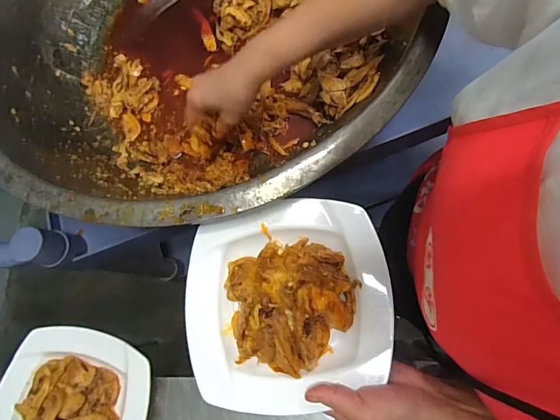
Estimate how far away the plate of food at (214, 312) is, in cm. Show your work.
Opposite edges: (289, 200), (289, 416)
Physical span ≈ 21.5 cm
Apparent span = 416 - 200 = 216 px
Focal length ≈ 380 px
Distance from the camera = focal length * physical span / apparent span = 380 * 21.5 / 216 = 37.8 cm
